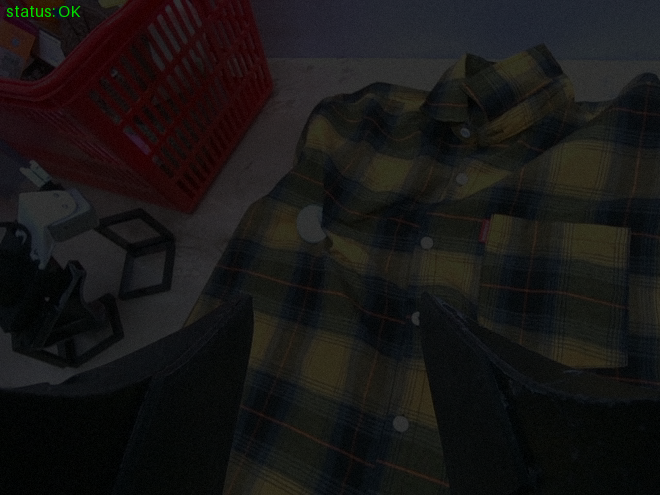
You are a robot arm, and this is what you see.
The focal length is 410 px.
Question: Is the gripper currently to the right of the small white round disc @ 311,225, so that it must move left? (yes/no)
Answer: yes

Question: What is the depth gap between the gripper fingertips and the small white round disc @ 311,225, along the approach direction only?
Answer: 23.4cm

